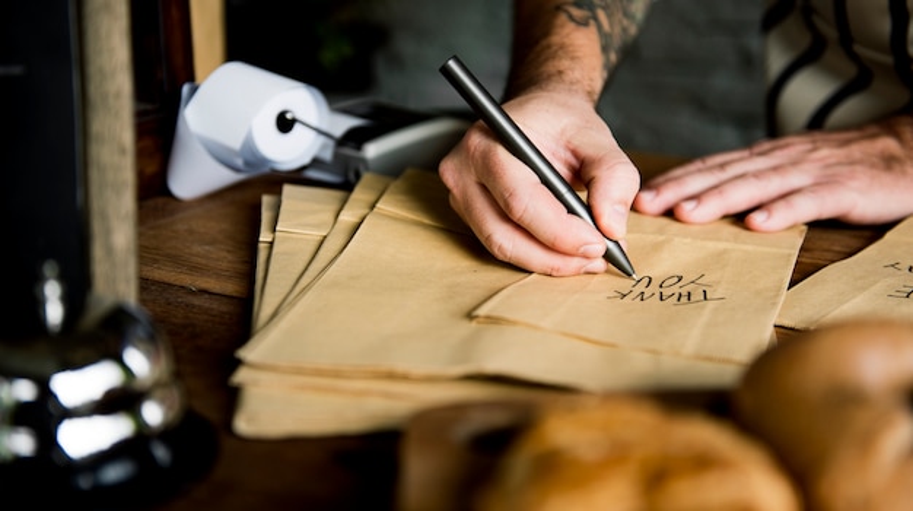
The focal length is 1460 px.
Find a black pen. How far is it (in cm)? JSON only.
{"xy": [525, 152], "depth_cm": 63.8}
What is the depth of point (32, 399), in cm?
43.7
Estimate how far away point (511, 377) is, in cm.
51.7
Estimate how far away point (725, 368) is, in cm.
53.3
